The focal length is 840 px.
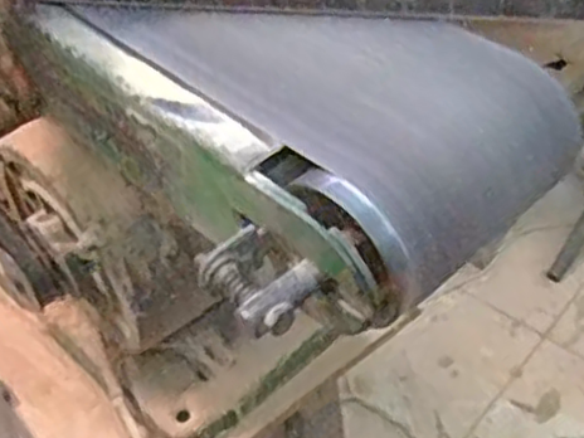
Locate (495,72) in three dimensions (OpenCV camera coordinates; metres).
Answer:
(0.081, -0.058, 0.320)

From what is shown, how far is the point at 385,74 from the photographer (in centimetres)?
32.9

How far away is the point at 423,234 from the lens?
28.1 cm

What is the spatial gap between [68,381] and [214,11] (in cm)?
30.3

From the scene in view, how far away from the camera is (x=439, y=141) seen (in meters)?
0.298

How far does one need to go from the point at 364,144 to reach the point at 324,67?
2.07 inches

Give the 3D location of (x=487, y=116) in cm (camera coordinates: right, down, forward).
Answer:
(7.4, -3.9, 30.6)

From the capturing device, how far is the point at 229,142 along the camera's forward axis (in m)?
0.305

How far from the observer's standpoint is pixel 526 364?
134.0 cm

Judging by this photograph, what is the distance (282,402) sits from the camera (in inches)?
21.24

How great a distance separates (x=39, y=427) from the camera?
54.8cm

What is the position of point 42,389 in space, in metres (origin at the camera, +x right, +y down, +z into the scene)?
(-0.158, 0.110, 0.571)

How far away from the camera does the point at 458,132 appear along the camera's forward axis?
0.984ft

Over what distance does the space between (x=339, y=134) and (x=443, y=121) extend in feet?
0.128

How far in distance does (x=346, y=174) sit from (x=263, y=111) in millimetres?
50

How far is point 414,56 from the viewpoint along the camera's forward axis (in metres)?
0.335
